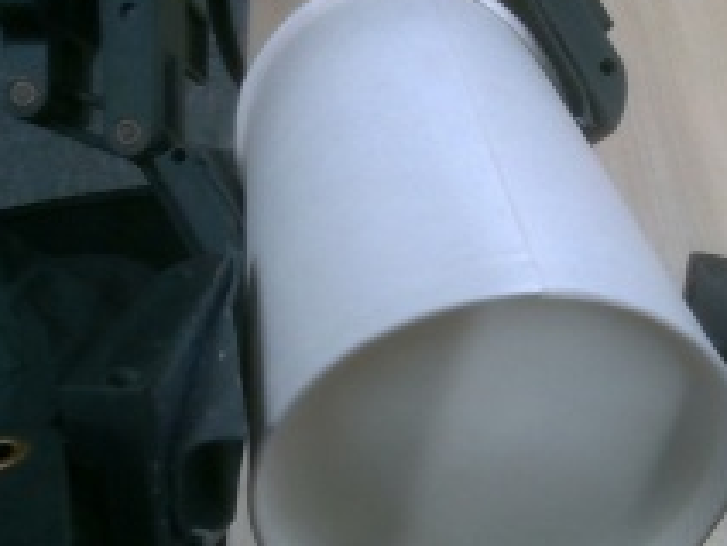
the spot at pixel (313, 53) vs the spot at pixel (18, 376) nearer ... The spot at pixel (313, 53).
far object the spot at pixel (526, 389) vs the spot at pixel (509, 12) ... The spot at pixel (509, 12).
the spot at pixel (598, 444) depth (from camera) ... 0.08 meters.
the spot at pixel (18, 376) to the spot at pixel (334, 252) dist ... 0.29 meters.
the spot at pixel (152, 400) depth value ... 0.07 meters.
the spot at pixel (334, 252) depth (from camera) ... 0.08 meters.
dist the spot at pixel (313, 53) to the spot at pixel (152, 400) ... 0.07 meters.
